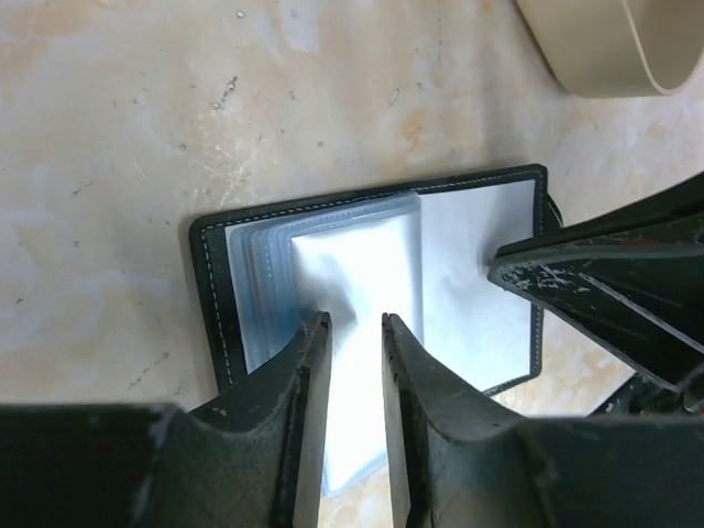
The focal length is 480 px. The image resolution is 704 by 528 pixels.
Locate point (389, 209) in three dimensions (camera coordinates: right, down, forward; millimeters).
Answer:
(13, -19, 169)

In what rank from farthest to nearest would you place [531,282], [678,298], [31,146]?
[531,282] → [678,298] → [31,146]

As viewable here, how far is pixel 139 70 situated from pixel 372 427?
14.5cm

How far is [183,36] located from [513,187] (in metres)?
0.142

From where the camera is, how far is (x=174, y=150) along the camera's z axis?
0.417 ft

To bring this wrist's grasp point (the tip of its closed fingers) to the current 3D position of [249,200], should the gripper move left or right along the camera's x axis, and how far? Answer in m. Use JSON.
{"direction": "left", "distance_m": 0.031}

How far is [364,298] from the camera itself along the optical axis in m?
0.170

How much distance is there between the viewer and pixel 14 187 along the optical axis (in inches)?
4.25

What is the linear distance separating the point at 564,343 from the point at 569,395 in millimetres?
40

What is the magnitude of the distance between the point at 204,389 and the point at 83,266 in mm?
51

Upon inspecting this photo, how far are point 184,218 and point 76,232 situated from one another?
0.027 metres

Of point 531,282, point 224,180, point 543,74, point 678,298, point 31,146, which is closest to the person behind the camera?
point 31,146

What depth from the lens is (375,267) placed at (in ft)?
0.557

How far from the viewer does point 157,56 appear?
12.0 cm

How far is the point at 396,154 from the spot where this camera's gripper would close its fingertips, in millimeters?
66

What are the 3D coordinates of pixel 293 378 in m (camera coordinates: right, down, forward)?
(-0.012, 0.023, 0.095)

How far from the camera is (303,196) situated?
15.3 centimetres

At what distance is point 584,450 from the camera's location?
3.4 cm

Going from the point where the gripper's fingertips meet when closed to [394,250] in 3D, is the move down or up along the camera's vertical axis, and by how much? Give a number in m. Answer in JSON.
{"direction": "up", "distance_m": 0.024}

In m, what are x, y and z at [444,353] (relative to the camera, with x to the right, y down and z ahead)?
(0.040, 0.038, 0.204)

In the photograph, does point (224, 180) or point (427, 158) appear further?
point (427, 158)

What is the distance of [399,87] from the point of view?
168 millimetres

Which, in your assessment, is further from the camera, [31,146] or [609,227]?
[609,227]

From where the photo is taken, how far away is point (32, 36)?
0.343ft

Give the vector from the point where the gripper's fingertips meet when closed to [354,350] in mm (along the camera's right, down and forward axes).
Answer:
(1, 12, 23)

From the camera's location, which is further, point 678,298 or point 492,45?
point 492,45

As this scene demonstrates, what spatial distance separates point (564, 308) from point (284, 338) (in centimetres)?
11.3
